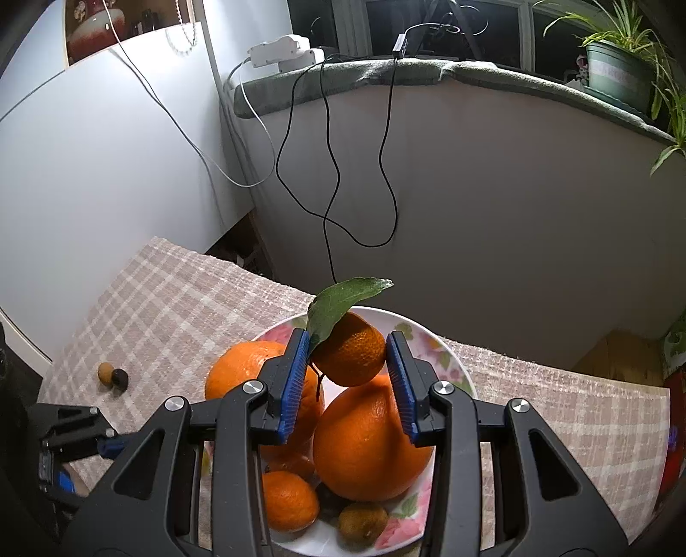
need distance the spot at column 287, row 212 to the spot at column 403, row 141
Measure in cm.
About 33.7 cm apart.
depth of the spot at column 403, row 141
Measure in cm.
It's roughly 37.1 cm from the lens.
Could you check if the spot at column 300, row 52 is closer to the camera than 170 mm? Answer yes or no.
No
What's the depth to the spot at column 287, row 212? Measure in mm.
611 mm, roughly.
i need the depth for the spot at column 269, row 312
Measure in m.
I'd estimate 0.250 m.
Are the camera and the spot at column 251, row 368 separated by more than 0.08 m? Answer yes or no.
Yes
